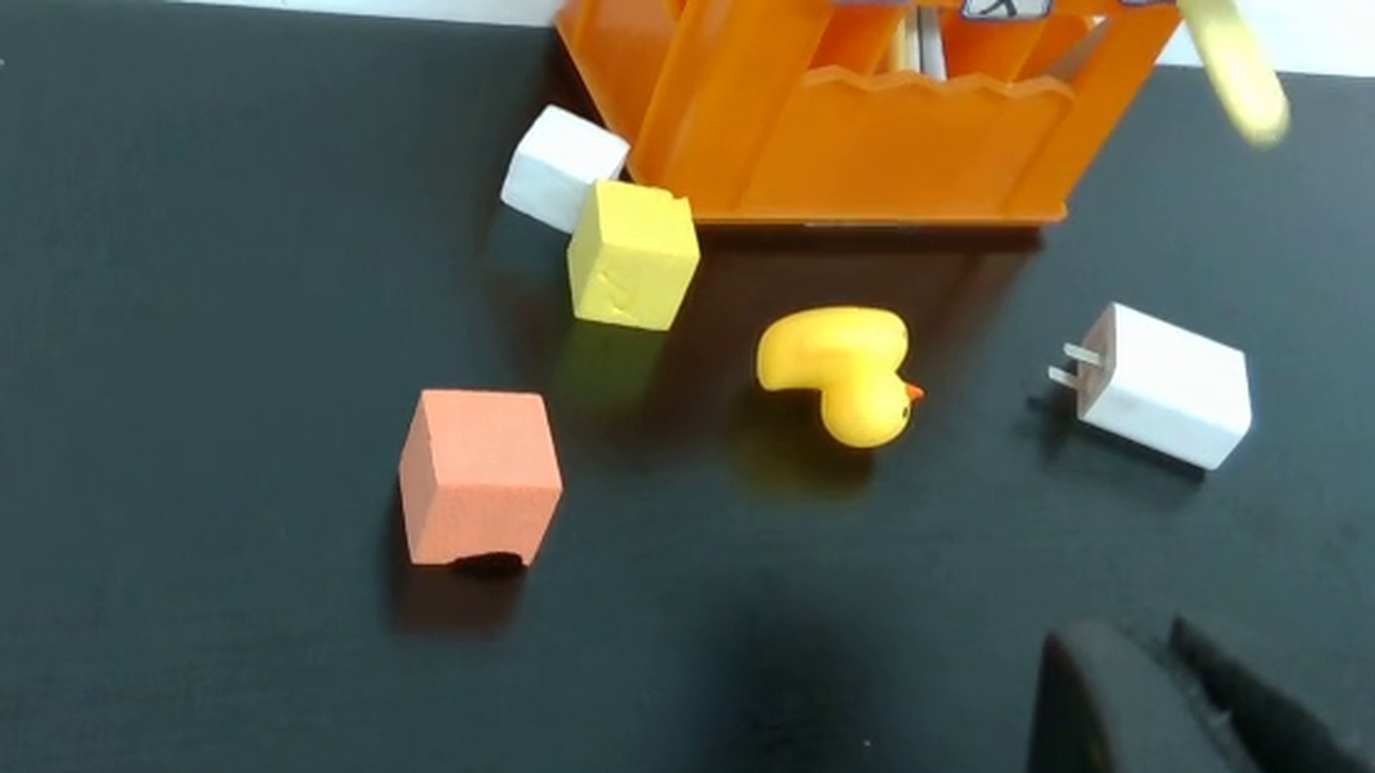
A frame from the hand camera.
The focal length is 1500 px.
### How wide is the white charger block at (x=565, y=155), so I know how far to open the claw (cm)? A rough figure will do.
About 3 centimeters across.

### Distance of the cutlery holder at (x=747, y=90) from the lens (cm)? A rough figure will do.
54 centimeters, roughly.

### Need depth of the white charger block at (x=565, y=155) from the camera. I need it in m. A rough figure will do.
That's 0.55 meters.

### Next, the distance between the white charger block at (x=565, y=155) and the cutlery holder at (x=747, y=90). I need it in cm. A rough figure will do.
Approximately 7 centimeters.

